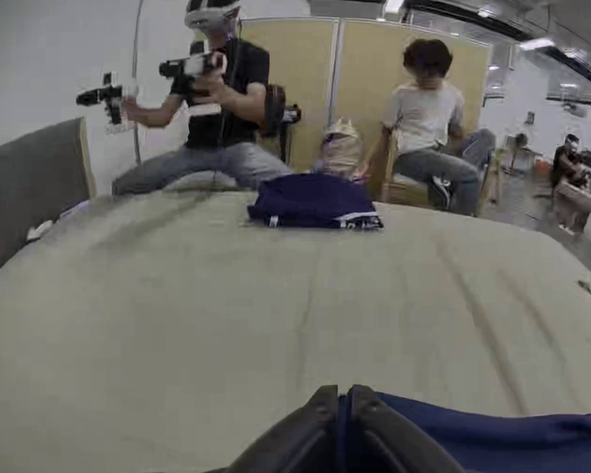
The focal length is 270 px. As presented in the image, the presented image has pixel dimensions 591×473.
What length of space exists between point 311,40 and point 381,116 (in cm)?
70.0

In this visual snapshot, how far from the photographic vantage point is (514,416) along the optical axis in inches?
7.49

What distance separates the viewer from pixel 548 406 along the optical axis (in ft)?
0.603

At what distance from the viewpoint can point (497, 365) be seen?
0.867 feet

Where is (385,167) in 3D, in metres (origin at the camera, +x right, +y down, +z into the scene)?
(0.462, -0.381, 1.339)

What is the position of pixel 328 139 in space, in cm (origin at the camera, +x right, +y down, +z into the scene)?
(19.2, -61.5, 162.1)

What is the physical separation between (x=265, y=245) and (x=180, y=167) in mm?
756

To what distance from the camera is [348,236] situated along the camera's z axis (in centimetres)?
61.5

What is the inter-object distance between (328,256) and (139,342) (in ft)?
1.242

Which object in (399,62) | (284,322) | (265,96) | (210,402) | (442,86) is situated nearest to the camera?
(210,402)

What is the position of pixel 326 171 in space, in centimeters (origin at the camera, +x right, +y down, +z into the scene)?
(17.3, -38.4, 154.4)

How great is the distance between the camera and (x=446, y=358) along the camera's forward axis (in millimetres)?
290

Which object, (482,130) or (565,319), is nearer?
(565,319)

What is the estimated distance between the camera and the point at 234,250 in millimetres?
562

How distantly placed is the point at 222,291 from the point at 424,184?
1.147 m

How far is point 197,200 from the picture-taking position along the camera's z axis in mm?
876

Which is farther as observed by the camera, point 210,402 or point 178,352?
point 178,352

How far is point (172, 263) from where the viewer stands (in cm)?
52.3

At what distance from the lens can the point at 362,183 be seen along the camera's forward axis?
1609 millimetres

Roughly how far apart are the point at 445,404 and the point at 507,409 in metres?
0.094

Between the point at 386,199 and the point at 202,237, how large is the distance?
1.024 metres

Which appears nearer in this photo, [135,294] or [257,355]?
[257,355]

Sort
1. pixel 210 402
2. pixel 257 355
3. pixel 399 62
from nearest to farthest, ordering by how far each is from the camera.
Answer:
1. pixel 210 402
2. pixel 257 355
3. pixel 399 62
